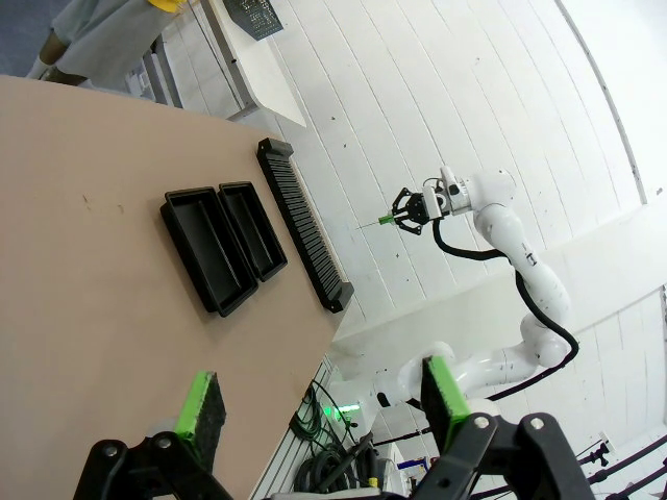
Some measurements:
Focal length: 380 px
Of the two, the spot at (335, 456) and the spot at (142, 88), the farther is the spot at (142, 88).
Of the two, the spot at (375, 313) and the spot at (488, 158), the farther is the spot at (375, 313).
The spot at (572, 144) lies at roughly 1.70 meters from the camera.
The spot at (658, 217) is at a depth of 1.56 meters.
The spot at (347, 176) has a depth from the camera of 2.09 meters.
